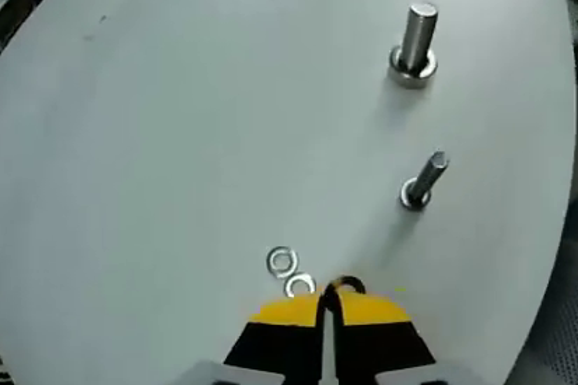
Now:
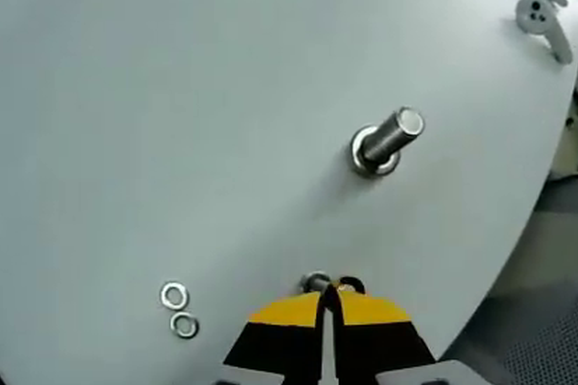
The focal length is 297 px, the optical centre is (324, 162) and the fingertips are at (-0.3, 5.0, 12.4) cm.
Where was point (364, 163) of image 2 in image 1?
[407, 72]
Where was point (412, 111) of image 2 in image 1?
[422, 3]
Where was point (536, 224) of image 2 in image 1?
out of view
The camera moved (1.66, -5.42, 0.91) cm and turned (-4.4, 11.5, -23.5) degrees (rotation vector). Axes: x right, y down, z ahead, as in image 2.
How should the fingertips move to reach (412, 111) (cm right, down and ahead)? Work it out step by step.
Same point in image 1: (422, 3)
Lens distortion: too large to triangulate
Depth by eye: about 15.8 cm
Right of the camera: about 4.9 cm
Down from the camera: about -2.8 cm
From the fingertips = (right, down, depth) - fingertips = (4.9, -2.8, 15.8) - (-0.3, 5.0, 12.4) = (5.2, -7.8, 3.4) cm
Between the fingers? no
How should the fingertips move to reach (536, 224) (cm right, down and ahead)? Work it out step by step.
Same point in image 1: out of view, so can't triangulate
Depth by eye: about 25.1 cm
Right of the camera: about 22.6 cm
Down from the camera: about 6.7 cm
From the fingertips = (right, down, depth) - fingertips = (22.6, 6.7, 25.1) - (-0.3, 5.0, 12.4) = (22.9, 1.7, 12.7) cm
Between the fingers? no
